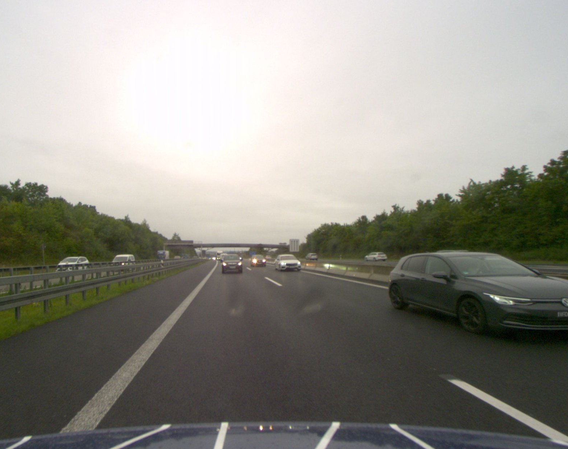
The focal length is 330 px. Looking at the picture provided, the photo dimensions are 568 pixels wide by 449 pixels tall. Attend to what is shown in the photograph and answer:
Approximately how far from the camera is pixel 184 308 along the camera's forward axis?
32.3 feet

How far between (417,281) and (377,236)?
6931 cm

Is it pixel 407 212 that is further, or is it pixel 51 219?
pixel 407 212

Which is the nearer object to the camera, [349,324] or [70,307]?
[349,324]

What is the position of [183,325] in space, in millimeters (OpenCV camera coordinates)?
(-2469, 2439, 7467)

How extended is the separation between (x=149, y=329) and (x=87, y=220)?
259 feet

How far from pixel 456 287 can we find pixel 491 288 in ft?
1.77

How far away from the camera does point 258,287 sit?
1574 cm

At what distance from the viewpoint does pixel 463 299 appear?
679cm

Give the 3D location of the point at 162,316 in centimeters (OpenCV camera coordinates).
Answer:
(-345, 256, 851)

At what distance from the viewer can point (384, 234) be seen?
72640mm

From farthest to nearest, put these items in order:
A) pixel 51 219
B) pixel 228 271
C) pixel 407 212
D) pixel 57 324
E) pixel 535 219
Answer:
1. pixel 407 212
2. pixel 51 219
3. pixel 535 219
4. pixel 228 271
5. pixel 57 324

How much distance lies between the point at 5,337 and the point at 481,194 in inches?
2276

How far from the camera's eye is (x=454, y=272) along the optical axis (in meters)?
9.02

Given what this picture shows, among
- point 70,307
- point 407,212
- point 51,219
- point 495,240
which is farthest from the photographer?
point 407,212

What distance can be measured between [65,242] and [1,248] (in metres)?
12.8

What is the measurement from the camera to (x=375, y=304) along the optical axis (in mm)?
10321

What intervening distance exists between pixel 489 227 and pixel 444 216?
28.8 ft

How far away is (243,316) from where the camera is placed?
8455 millimetres

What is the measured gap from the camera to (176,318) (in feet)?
27.1

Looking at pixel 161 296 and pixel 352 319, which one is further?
pixel 161 296

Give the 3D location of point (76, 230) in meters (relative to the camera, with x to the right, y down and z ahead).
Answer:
(-43.75, 1.13, 62.27)

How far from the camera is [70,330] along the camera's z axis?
6.71 metres
